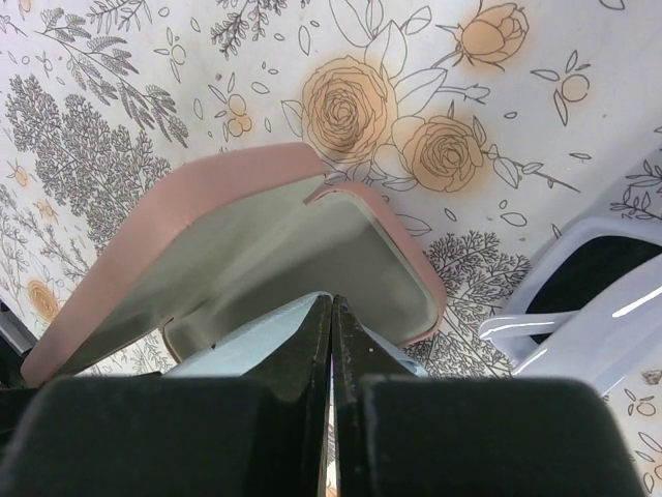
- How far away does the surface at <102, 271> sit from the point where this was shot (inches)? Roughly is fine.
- 5 in
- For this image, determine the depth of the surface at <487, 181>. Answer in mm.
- 141 mm
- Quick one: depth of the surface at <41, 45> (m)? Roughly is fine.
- 0.22 m
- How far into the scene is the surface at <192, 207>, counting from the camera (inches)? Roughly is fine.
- 4 in
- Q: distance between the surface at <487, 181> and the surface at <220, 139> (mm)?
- 118 mm
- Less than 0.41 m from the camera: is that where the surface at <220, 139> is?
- Yes
